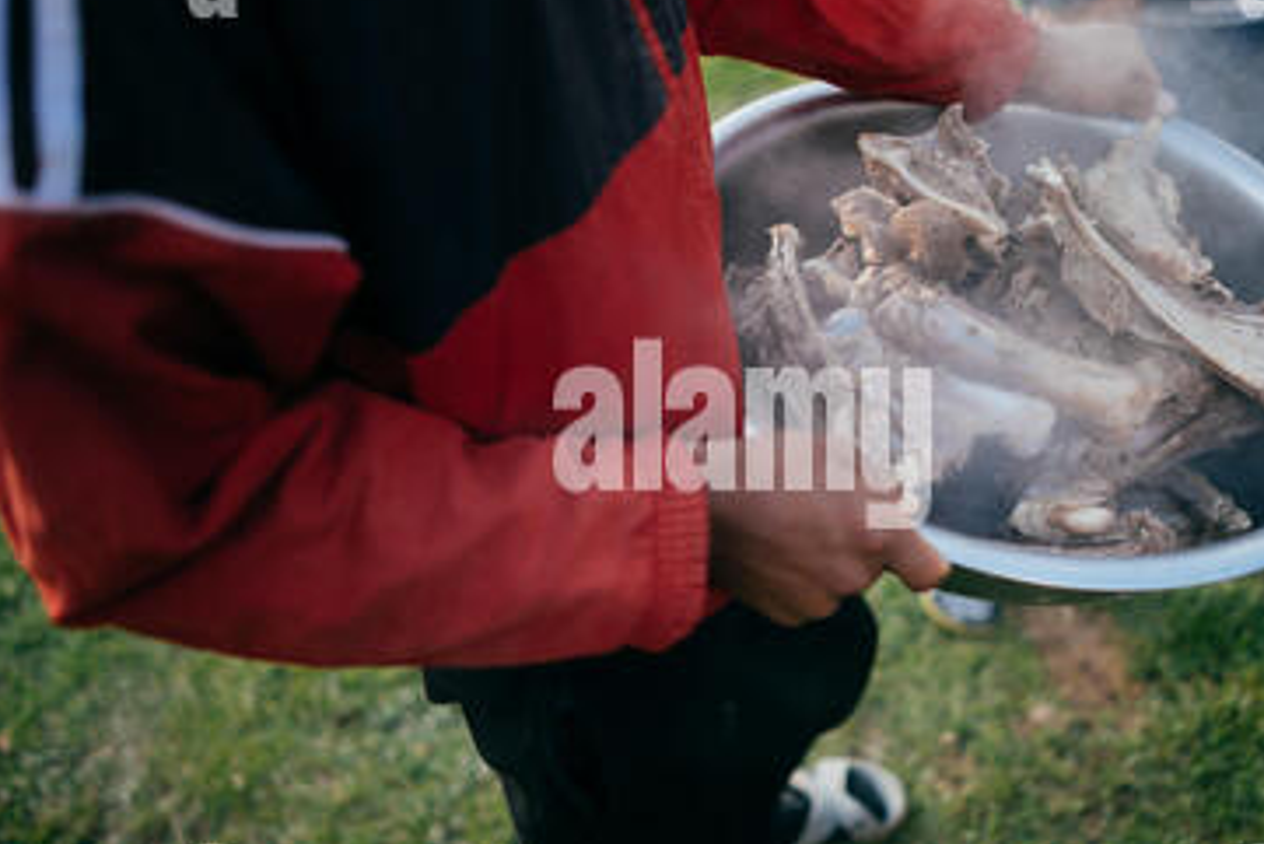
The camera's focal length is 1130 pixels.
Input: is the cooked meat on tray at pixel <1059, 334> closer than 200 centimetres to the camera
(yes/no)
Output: yes
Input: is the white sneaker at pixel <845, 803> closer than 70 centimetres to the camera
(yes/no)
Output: no
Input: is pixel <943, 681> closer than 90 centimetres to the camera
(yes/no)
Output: no
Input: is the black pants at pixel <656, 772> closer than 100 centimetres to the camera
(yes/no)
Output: yes
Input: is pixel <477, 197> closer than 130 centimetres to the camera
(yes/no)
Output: yes
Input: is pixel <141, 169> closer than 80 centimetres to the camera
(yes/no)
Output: yes
